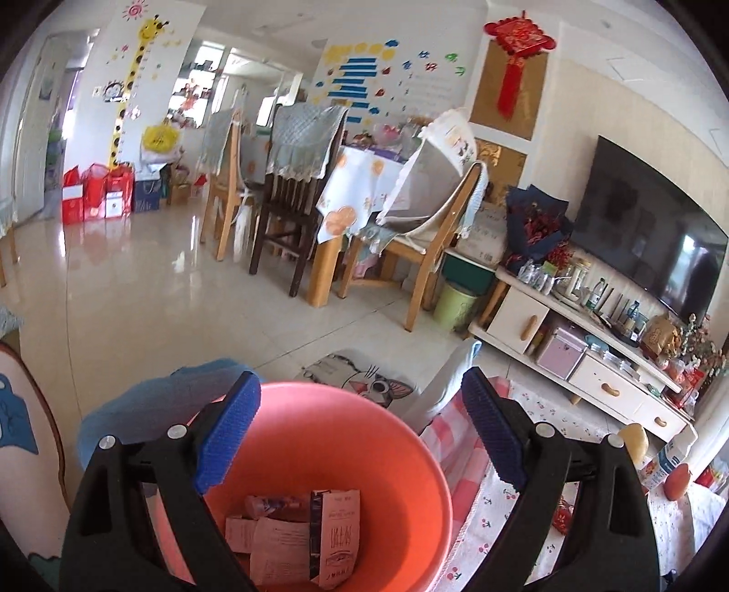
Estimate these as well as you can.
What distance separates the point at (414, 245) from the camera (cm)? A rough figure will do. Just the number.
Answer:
129
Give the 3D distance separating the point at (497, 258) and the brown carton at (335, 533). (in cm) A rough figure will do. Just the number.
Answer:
147
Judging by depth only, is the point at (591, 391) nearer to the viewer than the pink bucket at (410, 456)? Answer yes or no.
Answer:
no
